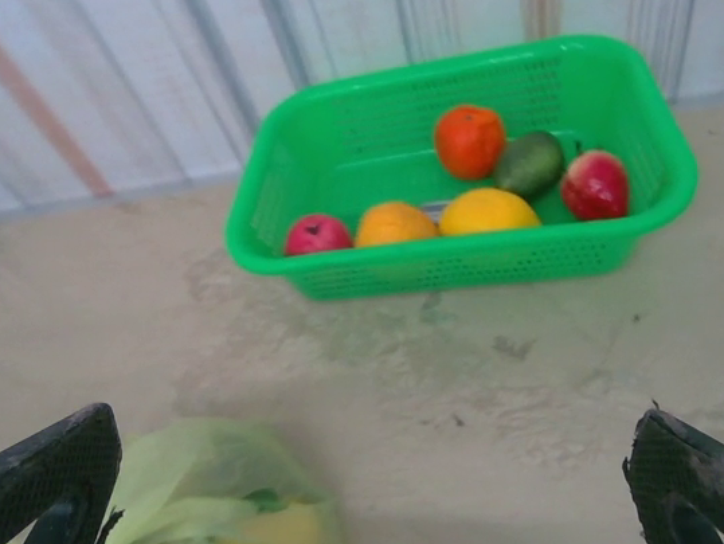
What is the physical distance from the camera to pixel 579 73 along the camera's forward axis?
515 mm

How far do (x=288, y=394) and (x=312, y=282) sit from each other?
98mm

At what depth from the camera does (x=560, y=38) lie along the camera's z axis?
1.684 ft

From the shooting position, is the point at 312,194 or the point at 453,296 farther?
the point at 312,194

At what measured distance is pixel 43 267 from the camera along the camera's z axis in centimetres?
67.1

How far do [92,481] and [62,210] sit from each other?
77.4 centimetres

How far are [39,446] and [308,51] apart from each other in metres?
0.57

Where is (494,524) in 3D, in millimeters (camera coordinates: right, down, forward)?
(88, 167, 351)

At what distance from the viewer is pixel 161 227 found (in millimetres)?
658

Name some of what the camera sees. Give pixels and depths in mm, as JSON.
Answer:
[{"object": "bag", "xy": [202, 517], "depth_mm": 270}]

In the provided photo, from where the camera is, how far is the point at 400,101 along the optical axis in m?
0.57

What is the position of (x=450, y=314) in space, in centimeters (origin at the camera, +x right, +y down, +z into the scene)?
(7.8, 3.7, 46.3)

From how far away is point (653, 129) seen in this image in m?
0.41

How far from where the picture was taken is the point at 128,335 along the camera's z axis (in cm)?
55.3

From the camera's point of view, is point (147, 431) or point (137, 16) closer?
point (147, 431)

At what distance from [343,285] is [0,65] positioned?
1.683 feet

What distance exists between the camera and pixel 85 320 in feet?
1.92

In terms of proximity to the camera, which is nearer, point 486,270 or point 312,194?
point 486,270
